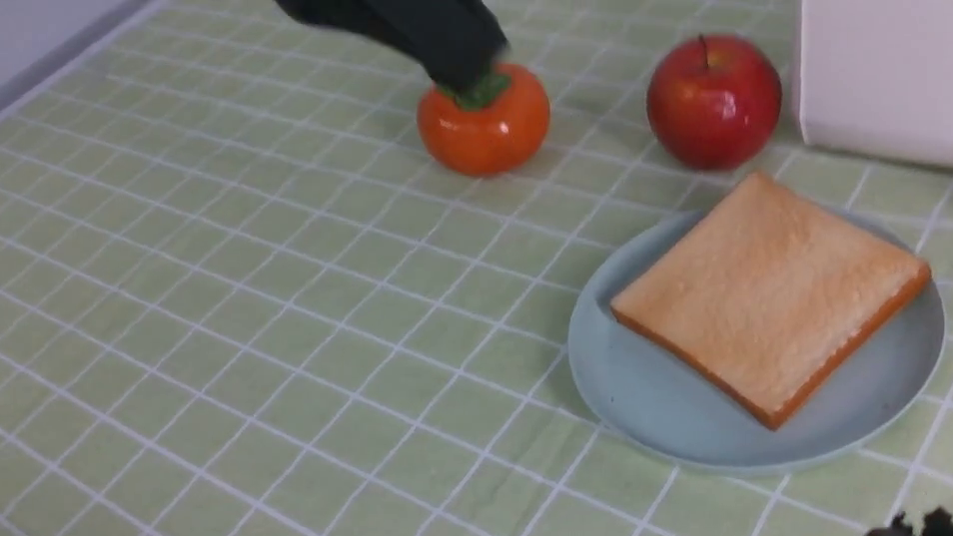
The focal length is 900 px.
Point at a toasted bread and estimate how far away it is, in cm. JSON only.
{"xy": [767, 295], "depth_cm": 45.6}
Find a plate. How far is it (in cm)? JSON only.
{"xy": [651, 397], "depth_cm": 46.3}
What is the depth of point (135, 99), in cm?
85.0
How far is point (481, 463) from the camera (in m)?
0.468
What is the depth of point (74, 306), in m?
0.651
